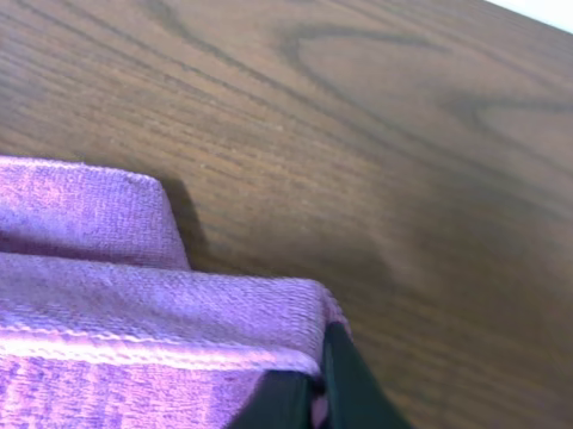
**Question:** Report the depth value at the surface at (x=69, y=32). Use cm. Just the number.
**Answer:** 21.0

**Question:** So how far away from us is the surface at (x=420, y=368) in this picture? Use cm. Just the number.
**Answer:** 15.4

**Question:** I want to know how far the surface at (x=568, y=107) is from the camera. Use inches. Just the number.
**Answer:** 8.7

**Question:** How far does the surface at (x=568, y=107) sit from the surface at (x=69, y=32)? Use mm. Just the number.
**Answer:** 287

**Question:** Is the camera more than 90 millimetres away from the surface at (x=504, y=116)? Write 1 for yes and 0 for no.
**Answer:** 1

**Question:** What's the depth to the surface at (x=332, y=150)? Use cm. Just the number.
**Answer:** 19.4

